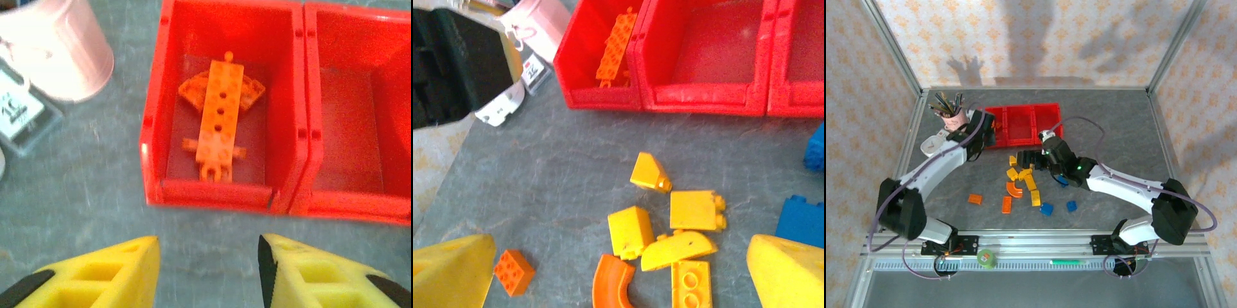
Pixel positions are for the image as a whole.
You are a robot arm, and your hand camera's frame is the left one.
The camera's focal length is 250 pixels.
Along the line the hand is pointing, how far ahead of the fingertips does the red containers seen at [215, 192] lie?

Around 4.0 in to go.

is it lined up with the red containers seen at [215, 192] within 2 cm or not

nope

